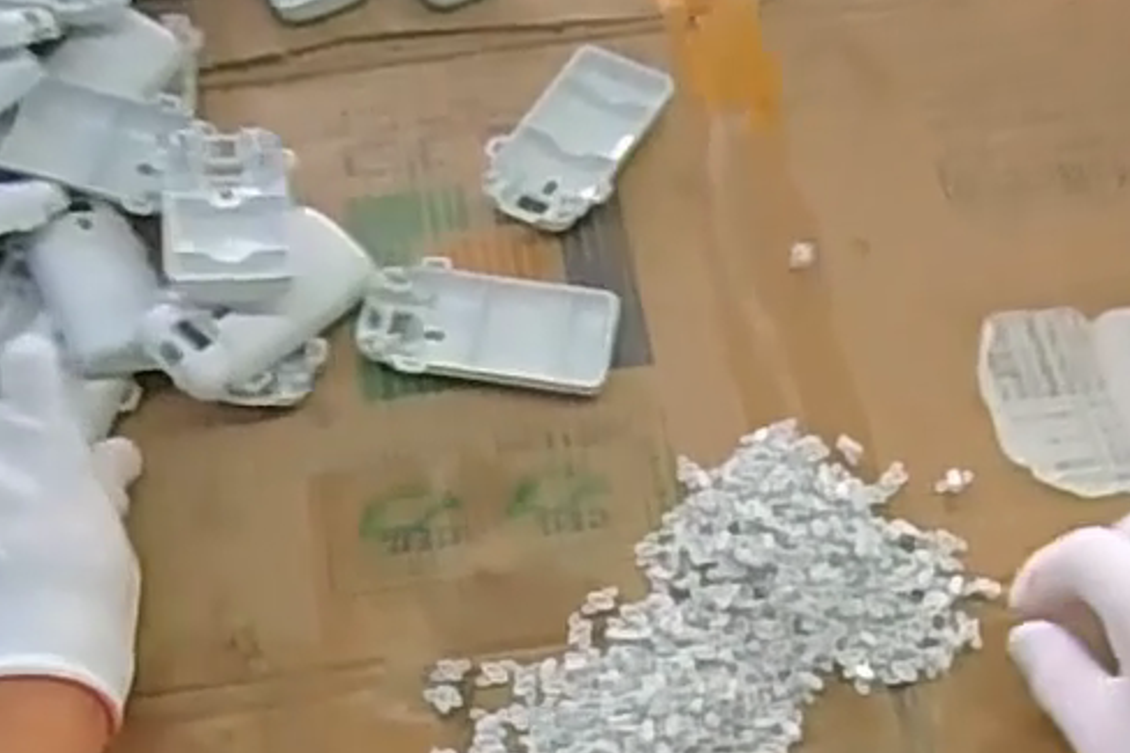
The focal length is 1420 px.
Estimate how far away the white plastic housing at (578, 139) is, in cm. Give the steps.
Opposite edges: (652, 65), (508, 219)
Real span ≈ 8.8 cm
Span in the image = sqrt((652 - 508)^2 + (219 - 65)^2) = 211 px
Depth = focal length * real span / span in the image = 1420 * 8.8 / 211 = 59.2 cm
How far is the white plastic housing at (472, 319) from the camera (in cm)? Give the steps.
Opposite edges: (358, 311), (616, 344)
Real span ≈ 10.1 cm
Span in the image = sqrt((616 - 358)^2 + (344 - 311)^2) = 260 px
Depth = focal length * real span / span in the image = 1420 * 10.1 / 260 = 55.2 cm
